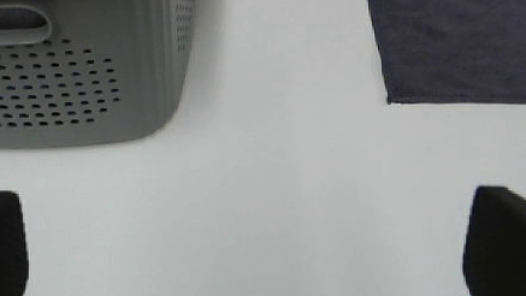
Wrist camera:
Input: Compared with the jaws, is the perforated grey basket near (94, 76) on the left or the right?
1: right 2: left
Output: 2
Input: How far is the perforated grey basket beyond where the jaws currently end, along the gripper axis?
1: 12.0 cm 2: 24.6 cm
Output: 2
